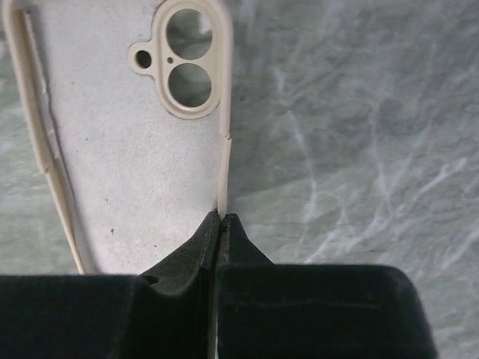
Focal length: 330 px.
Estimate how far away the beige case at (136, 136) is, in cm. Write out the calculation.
Real size ≈ 8.2 cm
Opposite edges: (31, 136), (229, 136)
Size in the image = 229 - 31 = 198 px
Distance from the camera = focal length * real size / size in the image = 330 * 8.2 / 198 = 13.7 cm
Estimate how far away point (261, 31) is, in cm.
12.3
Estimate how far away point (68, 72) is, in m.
0.12
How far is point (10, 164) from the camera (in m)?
0.14
